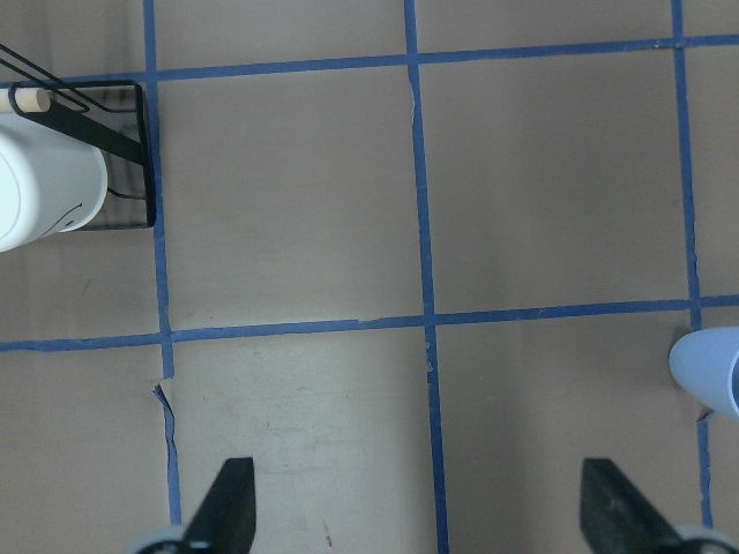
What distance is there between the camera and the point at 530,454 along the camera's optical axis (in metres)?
0.49

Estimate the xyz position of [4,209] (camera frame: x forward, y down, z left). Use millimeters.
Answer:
(329, -43, 227)

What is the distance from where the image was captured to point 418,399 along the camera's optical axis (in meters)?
0.49

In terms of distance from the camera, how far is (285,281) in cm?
48.9

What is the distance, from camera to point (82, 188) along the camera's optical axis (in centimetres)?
38.9

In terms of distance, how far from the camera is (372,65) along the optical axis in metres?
0.49

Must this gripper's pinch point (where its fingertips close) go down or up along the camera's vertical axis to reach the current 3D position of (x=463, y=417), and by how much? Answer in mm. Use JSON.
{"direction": "down", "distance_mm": 68}

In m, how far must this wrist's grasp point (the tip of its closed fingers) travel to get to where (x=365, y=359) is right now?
0.33

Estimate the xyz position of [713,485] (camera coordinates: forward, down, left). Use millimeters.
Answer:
(486, 188, -310)

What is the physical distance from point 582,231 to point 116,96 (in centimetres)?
44.0

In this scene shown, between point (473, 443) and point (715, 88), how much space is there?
1.288ft

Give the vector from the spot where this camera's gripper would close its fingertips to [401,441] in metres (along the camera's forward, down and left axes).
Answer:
(0.327, 0.090, -0.014)

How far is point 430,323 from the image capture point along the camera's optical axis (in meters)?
0.49

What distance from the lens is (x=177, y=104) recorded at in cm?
49.0

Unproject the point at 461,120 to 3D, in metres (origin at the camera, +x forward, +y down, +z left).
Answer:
(0.489, -0.145, -0.081)

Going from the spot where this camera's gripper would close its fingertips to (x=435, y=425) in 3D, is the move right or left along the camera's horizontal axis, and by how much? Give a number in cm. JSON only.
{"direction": "right", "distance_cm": 4.5}

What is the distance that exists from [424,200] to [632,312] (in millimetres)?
214

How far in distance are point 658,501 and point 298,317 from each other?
1.208 ft

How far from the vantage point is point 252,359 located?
0.49m

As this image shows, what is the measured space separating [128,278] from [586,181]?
427mm

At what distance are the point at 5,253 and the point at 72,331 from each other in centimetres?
9.5

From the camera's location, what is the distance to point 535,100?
0.49 meters
